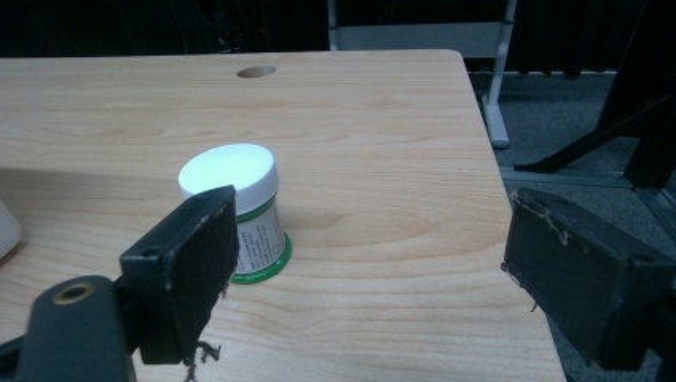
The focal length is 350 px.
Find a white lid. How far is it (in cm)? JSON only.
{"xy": [238, 164], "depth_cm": 15.1}
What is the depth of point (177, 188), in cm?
23.4
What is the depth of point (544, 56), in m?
1.90
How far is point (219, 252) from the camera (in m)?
0.08
